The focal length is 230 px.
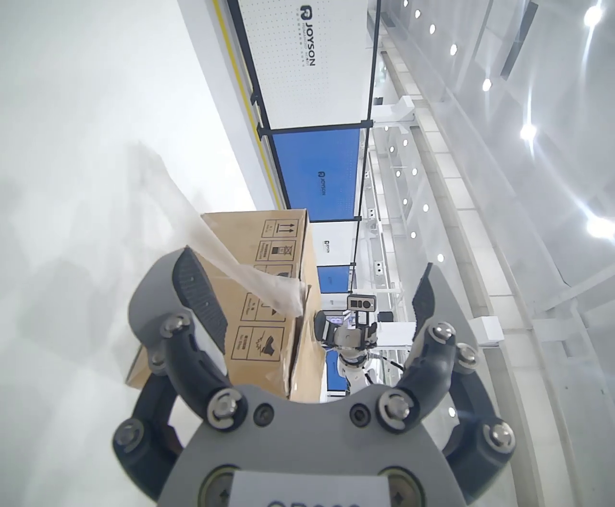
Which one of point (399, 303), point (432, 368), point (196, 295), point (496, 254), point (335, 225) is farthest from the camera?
point (399, 303)

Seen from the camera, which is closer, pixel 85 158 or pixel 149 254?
pixel 85 158

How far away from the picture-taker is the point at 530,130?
154.74 inches

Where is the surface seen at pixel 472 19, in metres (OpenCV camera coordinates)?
(3.597, -5.238, 4.524)

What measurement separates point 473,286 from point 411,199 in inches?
121.63

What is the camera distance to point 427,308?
102mm

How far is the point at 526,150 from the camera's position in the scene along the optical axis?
408.6 cm

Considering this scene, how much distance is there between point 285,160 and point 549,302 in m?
5.342

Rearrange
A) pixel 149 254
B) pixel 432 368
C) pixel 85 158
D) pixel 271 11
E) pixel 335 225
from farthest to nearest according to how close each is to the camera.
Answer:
pixel 335 225 > pixel 271 11 > pixel 149 254 > pixel 85 158 > pixel 432 368

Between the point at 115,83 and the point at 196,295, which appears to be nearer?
the point at 196,295

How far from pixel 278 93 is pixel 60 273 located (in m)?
2.438

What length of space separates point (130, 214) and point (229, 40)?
222.2cm

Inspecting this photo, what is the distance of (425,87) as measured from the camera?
6155 mm

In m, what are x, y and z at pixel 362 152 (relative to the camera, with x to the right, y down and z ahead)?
(0.592, -1.180, 2.649)

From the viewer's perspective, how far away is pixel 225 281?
27.5 cm

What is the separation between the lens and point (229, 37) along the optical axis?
1.669m

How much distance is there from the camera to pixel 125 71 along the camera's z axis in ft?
0.695

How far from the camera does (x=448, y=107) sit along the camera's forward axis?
591.9 centimetres

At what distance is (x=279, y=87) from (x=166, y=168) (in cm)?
225.9

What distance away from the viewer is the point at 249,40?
1.742 meters

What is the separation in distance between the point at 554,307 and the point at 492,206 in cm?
241.7

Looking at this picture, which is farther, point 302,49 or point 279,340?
point 302,49

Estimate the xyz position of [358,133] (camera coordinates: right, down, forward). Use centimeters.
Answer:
(49.1, -126.2, 237.3)
